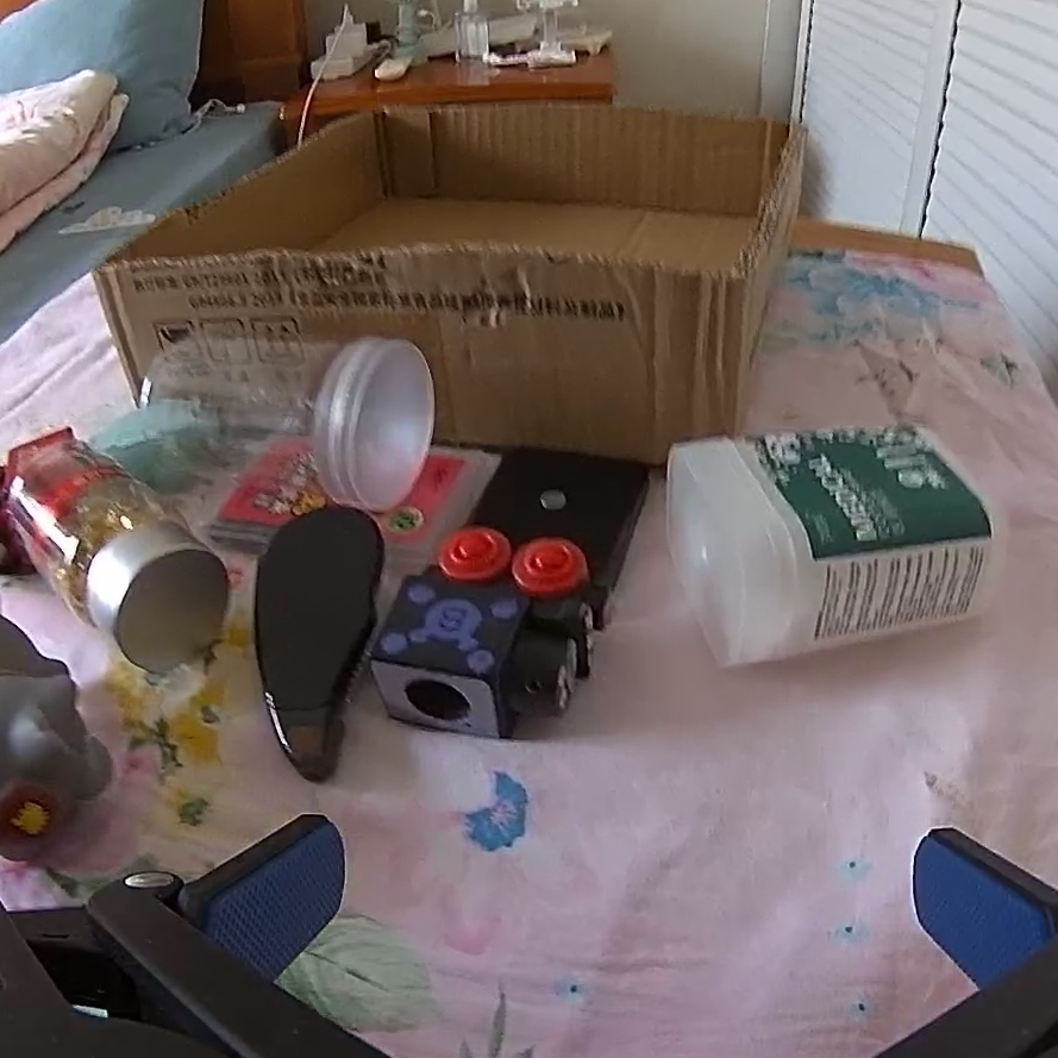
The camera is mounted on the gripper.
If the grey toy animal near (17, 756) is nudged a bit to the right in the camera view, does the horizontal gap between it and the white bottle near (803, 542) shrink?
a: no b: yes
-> b
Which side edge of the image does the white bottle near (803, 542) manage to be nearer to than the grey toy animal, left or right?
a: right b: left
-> a
